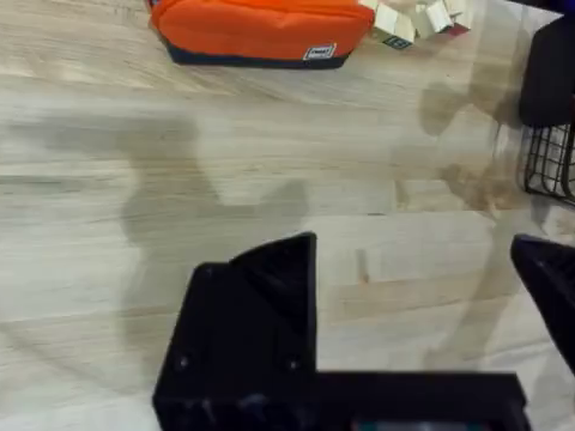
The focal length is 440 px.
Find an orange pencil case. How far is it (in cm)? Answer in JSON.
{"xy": [260, 34], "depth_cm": 42.8}
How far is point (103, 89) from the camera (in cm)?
43.7
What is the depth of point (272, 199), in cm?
51.7
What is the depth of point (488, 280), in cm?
67.1
